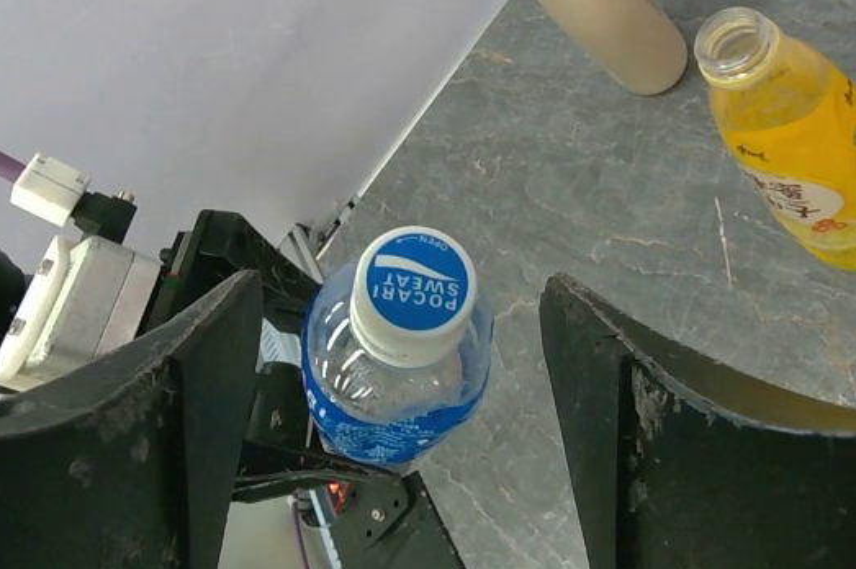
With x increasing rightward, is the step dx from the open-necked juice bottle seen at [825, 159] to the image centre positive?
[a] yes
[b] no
[b]
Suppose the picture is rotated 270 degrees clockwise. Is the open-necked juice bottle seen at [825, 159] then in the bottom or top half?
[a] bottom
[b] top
[b]
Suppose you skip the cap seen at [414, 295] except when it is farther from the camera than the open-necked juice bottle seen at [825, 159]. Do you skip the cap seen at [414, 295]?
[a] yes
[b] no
[a]
